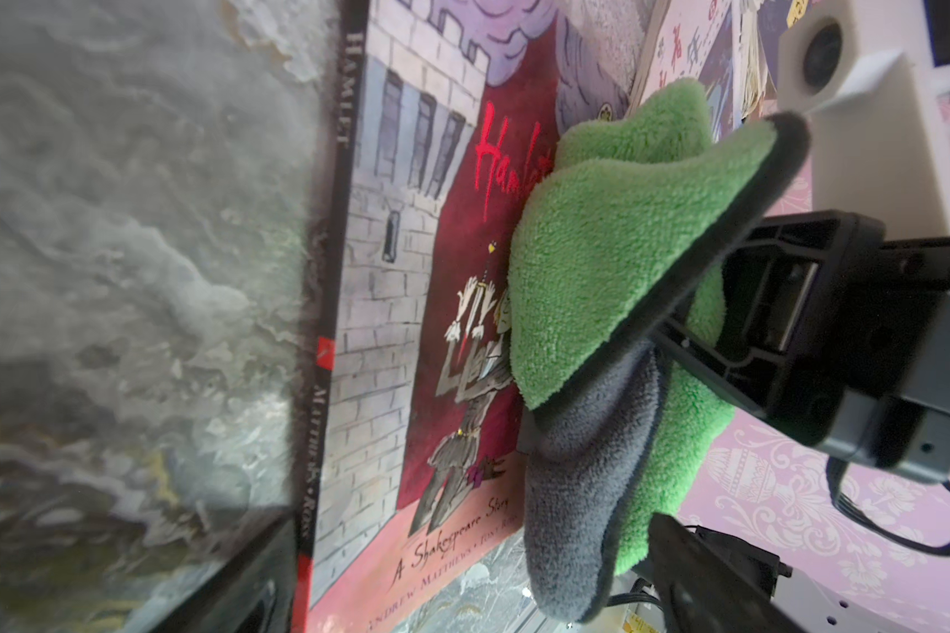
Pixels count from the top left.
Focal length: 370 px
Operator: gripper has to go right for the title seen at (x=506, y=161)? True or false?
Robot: true
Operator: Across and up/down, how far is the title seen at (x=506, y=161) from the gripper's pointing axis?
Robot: Go 1.1 centimetres to the right and 7.8 centimetres up.
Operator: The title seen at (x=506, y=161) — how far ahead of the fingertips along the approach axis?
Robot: 7.3 centimetres more.
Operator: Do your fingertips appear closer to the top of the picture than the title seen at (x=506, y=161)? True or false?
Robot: False.
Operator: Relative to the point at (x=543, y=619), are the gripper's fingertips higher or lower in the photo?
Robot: In the photo, the gripper's fingertips appear higher than the point at (x=543, y=619).
